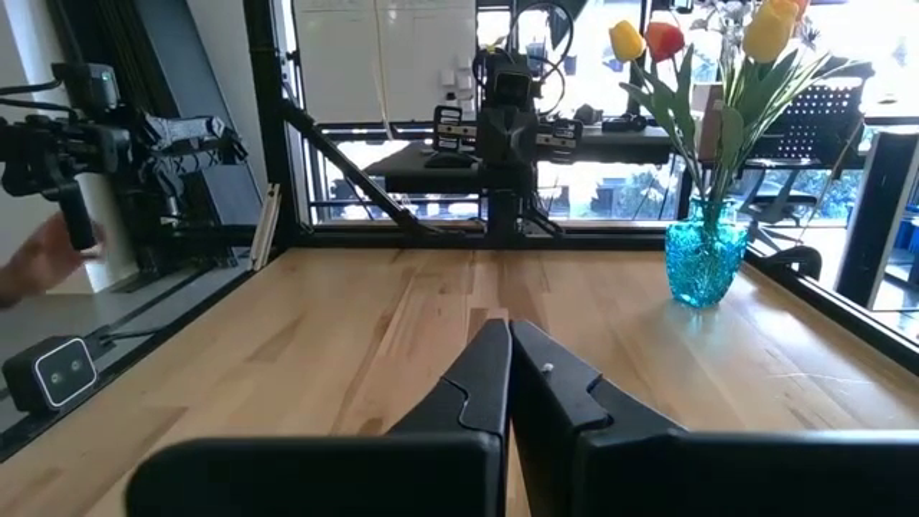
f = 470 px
Q1. Which way, right or left, is the wrong direction to pan the camera to centre the blue vase?
A: right B: left
A1. B

Q2. If you pan a magnifier upward starting at the photo's bottom edge, which of the red flower located at (665, 38) or the blue vase does it pass over first?
A: the blue vase B: the red flower
A2. A

Q3. With 12 o'clock as straight ahead, which is closer to the direction of the red flower located at (665, 38) for a viewer at the camera looking where it looks: 9 o'clock or 3 o'clock?
A: 9 o'clock B: 3 o'clock
A3. B

